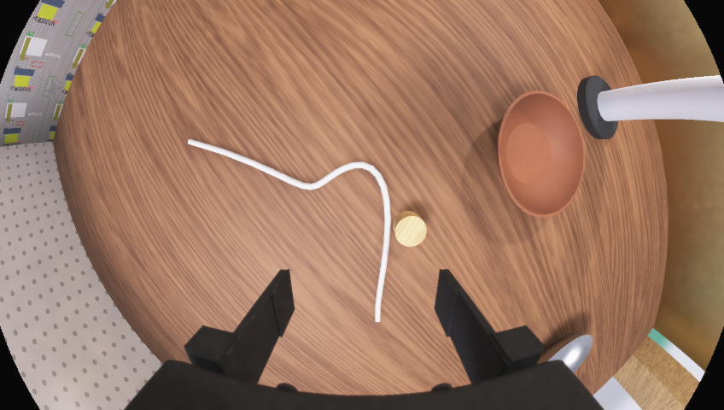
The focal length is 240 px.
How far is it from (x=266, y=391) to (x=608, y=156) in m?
0.437

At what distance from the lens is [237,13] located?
0.195 m

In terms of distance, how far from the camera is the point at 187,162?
233 mm

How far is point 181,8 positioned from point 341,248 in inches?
16.48

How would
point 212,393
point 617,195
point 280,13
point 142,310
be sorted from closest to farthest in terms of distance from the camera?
point 212,393 < point 280,13 < point 617,195 < point 142,310

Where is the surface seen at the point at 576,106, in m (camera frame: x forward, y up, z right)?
(0.202, 0.130, 0.282)

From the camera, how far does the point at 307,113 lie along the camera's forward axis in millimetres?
220

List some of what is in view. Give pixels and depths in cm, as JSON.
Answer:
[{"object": "cylinder", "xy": [409, 228], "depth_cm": 21.6}, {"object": "bowl", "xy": [540, 154], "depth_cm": 21.4}]

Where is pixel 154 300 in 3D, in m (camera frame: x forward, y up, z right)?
(0.280, -0.167, -0.366)

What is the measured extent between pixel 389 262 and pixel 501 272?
14.2cm

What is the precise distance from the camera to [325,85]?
214 mm

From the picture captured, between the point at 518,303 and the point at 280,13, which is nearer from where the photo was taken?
the point at 280,13

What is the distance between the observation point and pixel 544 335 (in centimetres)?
26.8

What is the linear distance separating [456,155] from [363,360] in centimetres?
28.3

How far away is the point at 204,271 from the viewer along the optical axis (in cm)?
26.0

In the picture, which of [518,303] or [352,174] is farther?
[518,303]

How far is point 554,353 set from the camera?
0.232 metres

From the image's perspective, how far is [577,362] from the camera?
0.817 feet
